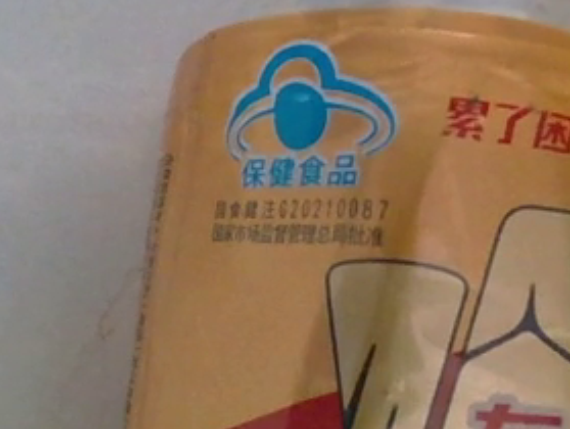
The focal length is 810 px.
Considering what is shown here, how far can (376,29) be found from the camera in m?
0.07

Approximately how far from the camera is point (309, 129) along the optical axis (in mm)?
75

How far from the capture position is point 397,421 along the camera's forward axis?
0.221 ft

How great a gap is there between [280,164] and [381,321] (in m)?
0.02

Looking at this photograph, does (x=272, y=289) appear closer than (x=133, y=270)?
Yes

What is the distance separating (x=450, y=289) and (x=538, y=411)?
0.01m

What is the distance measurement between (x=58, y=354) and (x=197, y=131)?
0.05 metres

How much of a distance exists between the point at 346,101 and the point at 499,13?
1.7cm

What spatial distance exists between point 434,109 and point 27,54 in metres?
0.06

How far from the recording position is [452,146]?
0.237 ft

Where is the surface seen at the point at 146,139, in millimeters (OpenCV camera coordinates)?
(-19, -10, 115)

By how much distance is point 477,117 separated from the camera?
73 millimetres

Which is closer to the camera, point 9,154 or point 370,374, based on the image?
point 370,374

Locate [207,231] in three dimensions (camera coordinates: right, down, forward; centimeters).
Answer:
(-0.7, 0.2, 7.8)

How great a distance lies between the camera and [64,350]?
11.2cm

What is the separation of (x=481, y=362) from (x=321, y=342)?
14 millimetres

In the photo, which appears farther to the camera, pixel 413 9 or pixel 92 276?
pixel 92 276

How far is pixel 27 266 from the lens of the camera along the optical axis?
11.1 cm

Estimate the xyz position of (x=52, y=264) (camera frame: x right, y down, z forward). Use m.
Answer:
(-0.031, 0.007, 0.112)

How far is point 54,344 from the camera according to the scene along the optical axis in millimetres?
112

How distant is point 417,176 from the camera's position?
0.07 m
